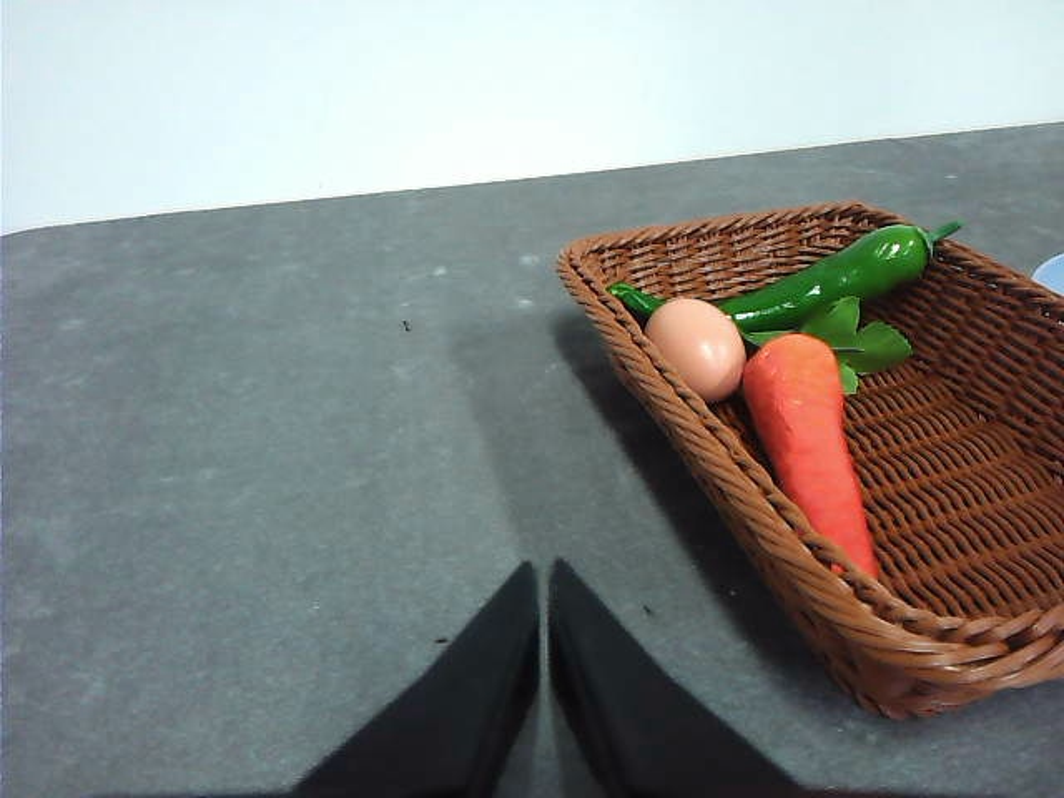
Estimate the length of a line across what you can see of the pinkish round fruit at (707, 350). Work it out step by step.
Real size ≈ 5.3 cm
Endpoints: (660, 306), (740, 380)
Size in the image = √((740 − 660)² + (380 − 306)²) = 109 px
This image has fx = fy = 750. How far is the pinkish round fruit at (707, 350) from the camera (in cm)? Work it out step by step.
Distance = focal length × real size / size in the image = 750 × 5.3 / 109 = 36.5 cm
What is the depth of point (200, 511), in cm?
33.1
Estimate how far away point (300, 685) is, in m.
0.253
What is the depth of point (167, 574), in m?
0.300
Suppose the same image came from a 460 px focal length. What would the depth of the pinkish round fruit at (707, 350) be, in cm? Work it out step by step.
Distance = focal length × real size / size in the image = 460 × 5.3 / 109 = 22.4 cm
